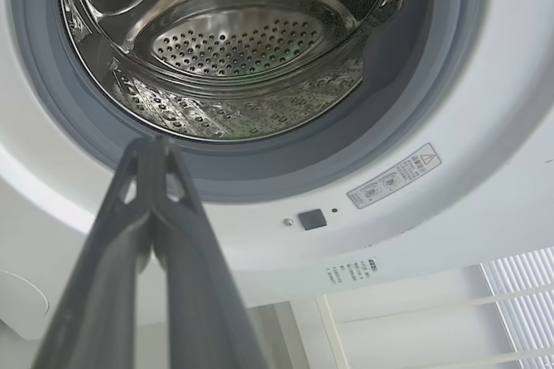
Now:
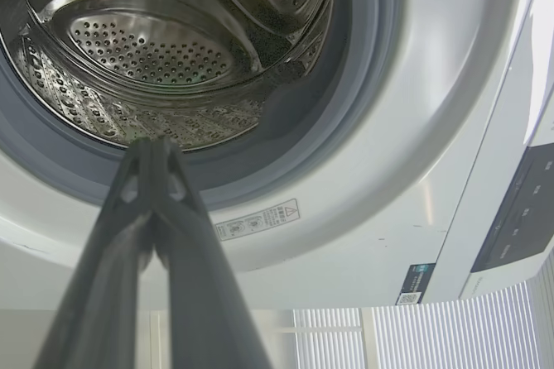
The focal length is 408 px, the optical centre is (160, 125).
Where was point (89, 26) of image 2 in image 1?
[169, 40]
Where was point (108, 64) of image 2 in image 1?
[198, 70]
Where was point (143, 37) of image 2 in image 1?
[224, 33]
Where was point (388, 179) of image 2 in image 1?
[534, 89]
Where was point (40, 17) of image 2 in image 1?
[124, 48]
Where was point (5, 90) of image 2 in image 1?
[107, 119]
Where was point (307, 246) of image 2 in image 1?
[460, 192]
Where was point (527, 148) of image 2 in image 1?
out of view
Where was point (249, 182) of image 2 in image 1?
[369, 139]
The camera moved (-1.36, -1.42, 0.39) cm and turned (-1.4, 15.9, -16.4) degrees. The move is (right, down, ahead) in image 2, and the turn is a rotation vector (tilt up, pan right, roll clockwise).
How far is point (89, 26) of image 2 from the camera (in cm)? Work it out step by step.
In image 1: (169, 40)
Lens distortion: small
Without the rotation = (169, 40) rotated by (1.4, -15.9, 16.4) degrees = (81, 17)
Parallax in y = 17 - 26 = -9 px, too small to triangulate
Depth by eye ≈ 70.8 cm
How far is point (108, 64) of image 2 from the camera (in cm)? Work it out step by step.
In image 1: (198, 70)
Lens distortion: small
Without the rotation = (198, 70) rotated by (1.4, -15.9, 16.4) degrees = (101, 56)
Parallax in y = 56 - 64 = -8 px, too small to triangulate
Depth by eye ≈ 73.3 cm
